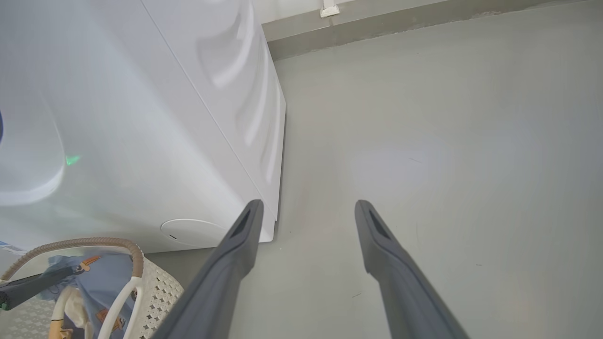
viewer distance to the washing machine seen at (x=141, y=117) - 19.1 cm
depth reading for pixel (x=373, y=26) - 76.6 cm
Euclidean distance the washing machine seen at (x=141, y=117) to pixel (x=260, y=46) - 34.4 cm
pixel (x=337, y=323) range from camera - 31.7 cm
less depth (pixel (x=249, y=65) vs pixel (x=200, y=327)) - Pixel (x=200, y=327)
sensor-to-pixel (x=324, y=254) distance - 38.1 cm
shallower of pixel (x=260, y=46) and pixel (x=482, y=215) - Pixel (x=482, y=215)
